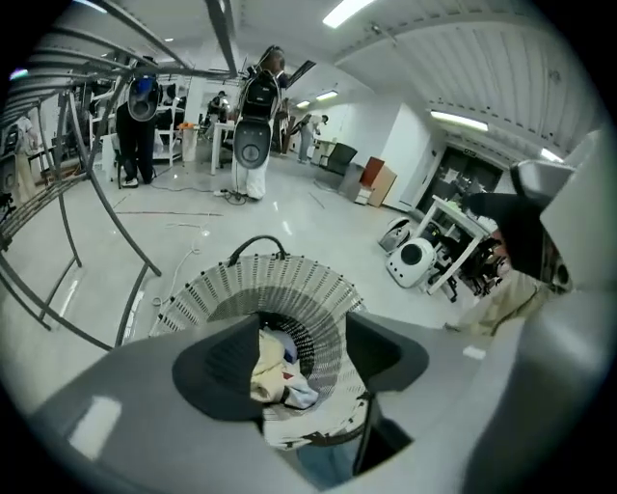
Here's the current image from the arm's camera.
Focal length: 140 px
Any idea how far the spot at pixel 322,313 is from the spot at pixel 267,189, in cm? I'd say 187.7 cm.
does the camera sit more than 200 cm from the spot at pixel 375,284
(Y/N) N
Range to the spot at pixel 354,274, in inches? Approximately 41.5 in.
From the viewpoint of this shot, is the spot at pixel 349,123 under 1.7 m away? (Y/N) N
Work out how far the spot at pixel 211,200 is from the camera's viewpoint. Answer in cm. Approximately 128.5 cm.
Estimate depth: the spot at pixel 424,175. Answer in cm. Roughly 335.2 cm from the viewpoint.
